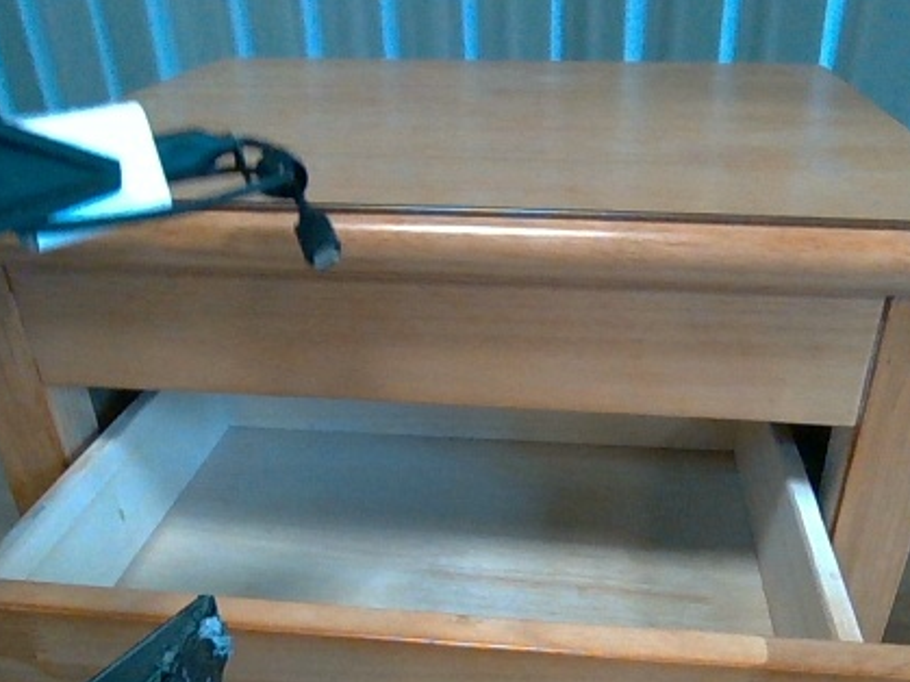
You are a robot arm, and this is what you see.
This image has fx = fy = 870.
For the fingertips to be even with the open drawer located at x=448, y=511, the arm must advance 32.6cm.
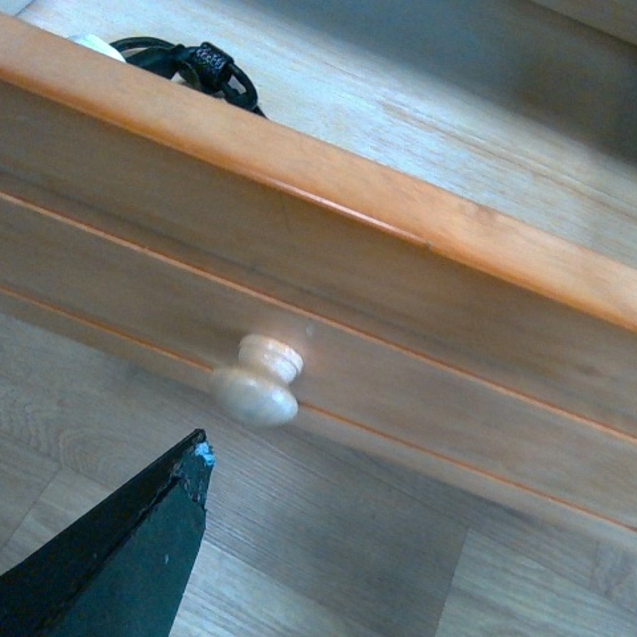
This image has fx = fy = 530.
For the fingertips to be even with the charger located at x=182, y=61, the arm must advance 16.2cm.
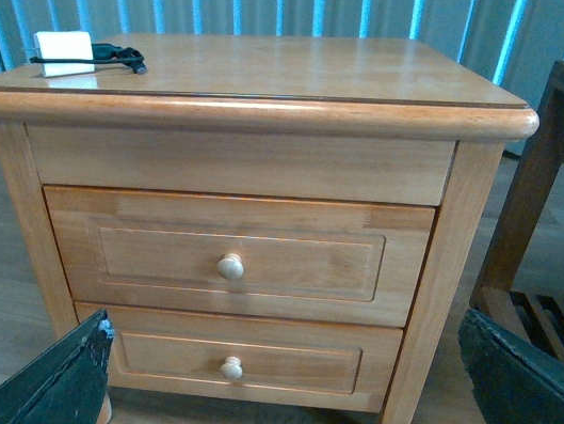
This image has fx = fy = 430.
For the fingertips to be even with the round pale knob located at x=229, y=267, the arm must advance 25.8cm.
